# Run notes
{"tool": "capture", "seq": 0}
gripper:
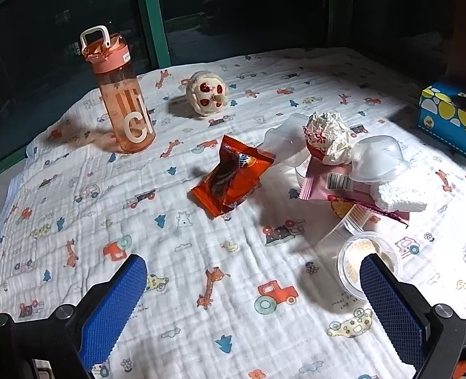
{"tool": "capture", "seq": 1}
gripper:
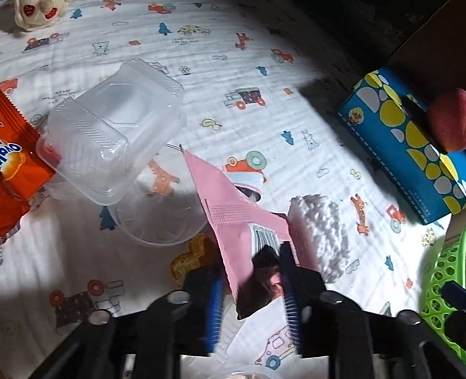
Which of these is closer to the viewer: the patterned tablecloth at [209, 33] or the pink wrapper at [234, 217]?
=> The pink wrapper
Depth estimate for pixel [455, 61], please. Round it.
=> 0.28 m
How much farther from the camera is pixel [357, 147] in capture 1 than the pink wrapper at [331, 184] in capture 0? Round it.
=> 0.06 m
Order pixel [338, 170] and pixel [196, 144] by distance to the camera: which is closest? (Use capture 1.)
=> Pixel [196, 144]
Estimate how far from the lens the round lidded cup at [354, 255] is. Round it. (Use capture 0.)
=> 0.23 m
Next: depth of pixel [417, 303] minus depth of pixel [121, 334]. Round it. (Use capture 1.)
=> 0.16 m
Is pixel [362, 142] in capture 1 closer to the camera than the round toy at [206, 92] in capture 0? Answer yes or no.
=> Yes
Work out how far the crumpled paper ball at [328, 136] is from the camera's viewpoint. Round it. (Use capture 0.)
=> 0.26 m
